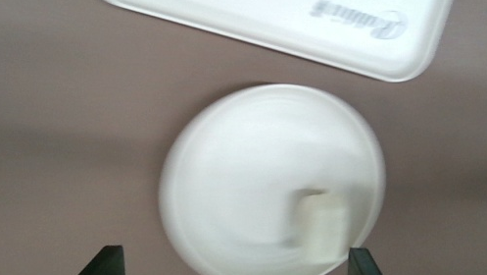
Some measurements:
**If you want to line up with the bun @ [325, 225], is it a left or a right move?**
right

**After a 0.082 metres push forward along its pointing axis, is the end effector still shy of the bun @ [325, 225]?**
yes

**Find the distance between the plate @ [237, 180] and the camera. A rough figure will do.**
0.35 metres

